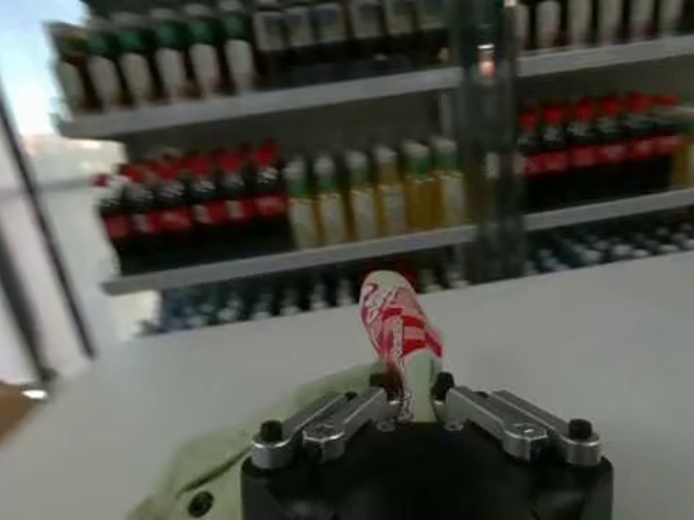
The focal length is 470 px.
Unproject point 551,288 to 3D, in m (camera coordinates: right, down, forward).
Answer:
(0.247, 0.035, 0.542)

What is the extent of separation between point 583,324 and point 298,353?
29.6 centimetres

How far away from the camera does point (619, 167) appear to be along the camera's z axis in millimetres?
1094

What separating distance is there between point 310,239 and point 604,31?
2.746 feet

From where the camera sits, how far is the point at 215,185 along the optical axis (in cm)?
108.8

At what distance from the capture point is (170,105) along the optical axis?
3.461 feet

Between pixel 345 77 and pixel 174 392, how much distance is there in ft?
2.69

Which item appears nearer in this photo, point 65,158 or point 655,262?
point 655,262

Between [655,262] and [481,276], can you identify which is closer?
[655,262]

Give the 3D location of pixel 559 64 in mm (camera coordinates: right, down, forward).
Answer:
(488, -449, 1039)

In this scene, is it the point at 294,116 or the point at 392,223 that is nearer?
the point at 392,223

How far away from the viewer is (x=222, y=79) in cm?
105.3

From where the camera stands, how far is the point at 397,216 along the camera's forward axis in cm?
110.7

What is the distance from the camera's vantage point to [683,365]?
0.37 m

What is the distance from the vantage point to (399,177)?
1115 millimetres

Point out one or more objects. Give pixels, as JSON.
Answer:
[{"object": "printed fabric", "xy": [400, 324]}]

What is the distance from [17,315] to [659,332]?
2.11 m

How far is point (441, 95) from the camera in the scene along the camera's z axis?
4.517ft
